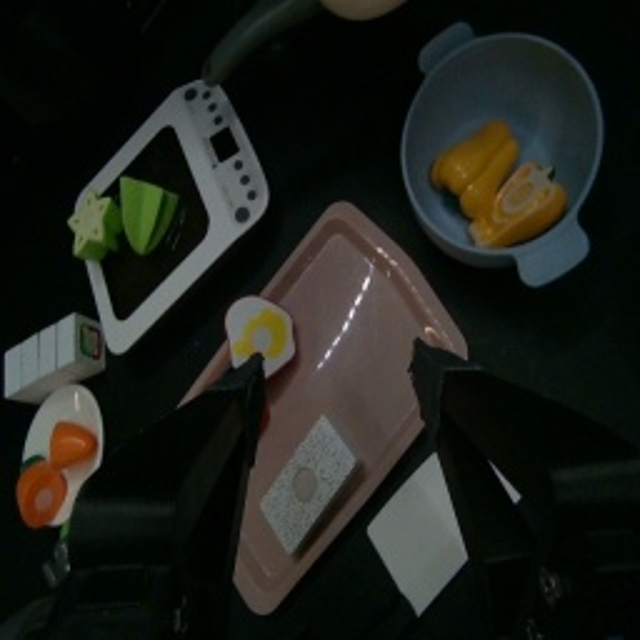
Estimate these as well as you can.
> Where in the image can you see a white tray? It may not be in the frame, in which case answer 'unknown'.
[213, 126]
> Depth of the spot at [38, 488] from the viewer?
about 35.7 centimetres
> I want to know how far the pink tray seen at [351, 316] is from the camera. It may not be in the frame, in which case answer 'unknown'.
about 30.9 centimetres
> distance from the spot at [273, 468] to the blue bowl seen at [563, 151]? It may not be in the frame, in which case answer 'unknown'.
about 26.5 centimetres
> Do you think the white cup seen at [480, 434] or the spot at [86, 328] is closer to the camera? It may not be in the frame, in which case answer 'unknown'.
unknown
